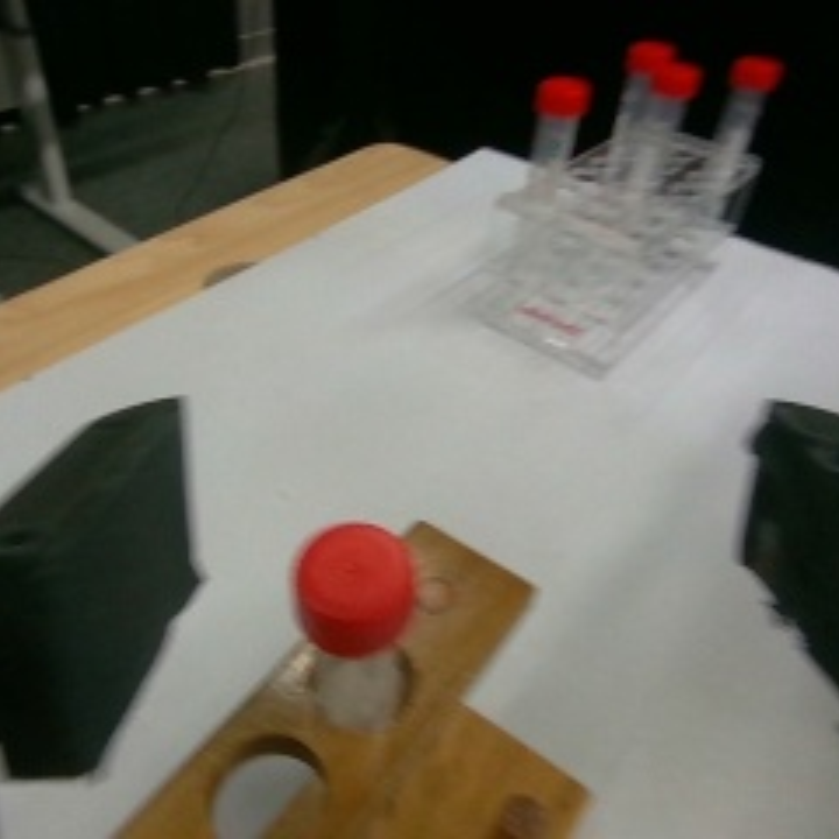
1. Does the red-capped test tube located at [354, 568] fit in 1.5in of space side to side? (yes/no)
yes
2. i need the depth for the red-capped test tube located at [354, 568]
12.5cm
